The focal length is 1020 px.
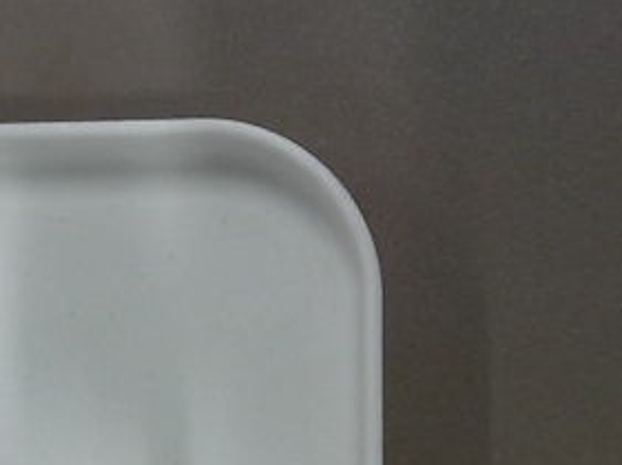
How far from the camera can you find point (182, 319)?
0.19 meters

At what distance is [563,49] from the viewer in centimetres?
18.3

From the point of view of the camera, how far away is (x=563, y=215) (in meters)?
0.18

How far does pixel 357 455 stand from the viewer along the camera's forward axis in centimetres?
18.5

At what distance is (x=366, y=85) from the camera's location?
0.617 ft

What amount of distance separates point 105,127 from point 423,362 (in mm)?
73

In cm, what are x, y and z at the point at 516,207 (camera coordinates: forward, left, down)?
(18.4, -3.7, -0.5)

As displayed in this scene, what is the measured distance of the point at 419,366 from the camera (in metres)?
0.19

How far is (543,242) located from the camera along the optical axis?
0.18 metres

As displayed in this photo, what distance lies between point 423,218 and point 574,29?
4.3cm

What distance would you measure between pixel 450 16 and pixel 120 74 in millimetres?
62

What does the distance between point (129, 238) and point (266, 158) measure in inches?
1.18

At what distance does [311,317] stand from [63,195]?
2.05 inches

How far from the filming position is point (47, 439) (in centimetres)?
19.3

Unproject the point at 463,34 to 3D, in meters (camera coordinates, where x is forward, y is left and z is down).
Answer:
(0.186, -0.028, -0.036)

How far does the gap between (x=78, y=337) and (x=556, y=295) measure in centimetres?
8.9

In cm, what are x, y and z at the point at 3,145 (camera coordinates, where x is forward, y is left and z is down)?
(19.5, 5.8, -1.6)

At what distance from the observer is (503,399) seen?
0.605ft
